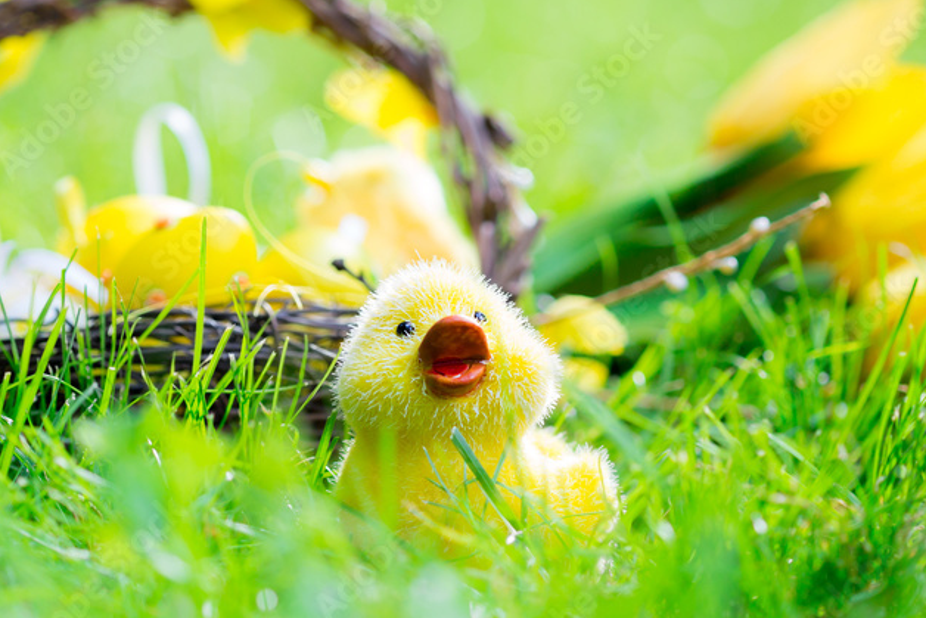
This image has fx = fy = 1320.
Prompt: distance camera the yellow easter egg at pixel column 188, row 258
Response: Estimated at 38.9 centimeters.

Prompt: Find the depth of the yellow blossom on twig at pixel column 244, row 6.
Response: Estimated at 42.4 centimeters.

